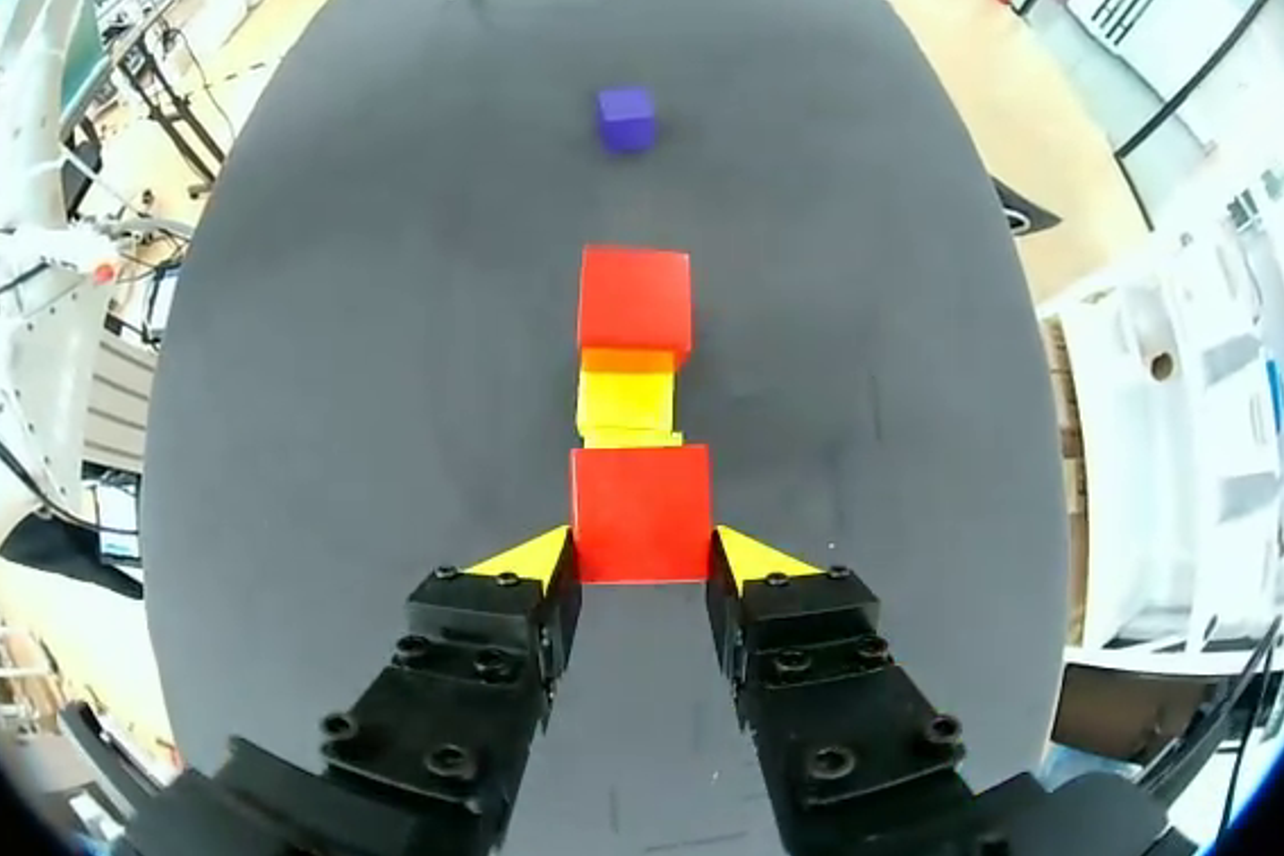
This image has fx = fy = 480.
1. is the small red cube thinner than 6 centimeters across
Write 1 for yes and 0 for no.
1
